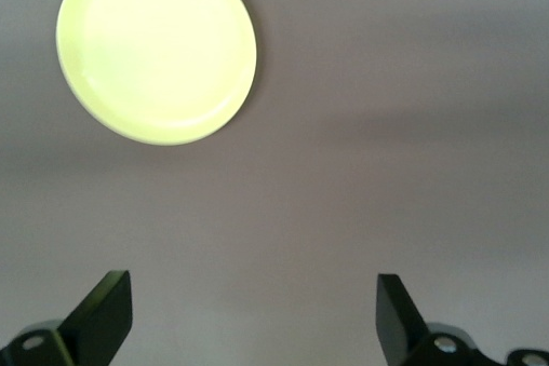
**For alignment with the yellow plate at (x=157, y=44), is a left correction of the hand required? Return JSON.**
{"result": true}

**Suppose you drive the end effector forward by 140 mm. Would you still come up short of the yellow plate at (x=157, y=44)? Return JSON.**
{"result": true}

